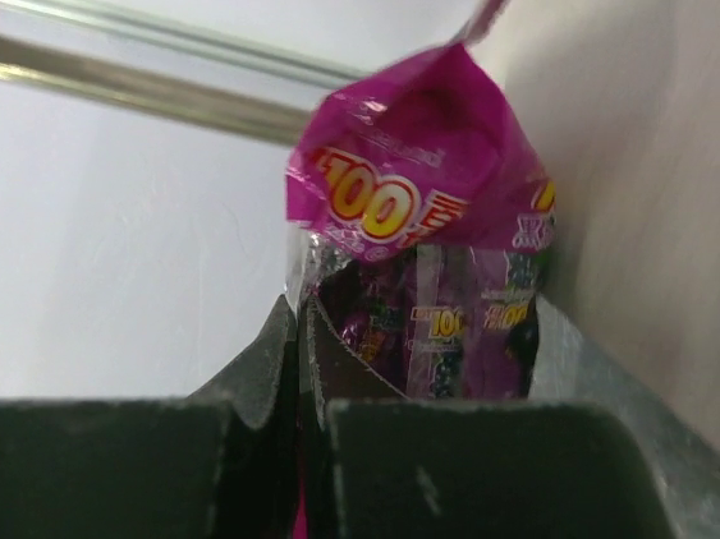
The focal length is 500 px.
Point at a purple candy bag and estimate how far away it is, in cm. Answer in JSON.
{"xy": [417, 178], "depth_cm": 14.1}
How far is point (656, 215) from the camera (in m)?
0.132
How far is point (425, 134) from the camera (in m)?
0.145
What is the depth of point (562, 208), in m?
0.177
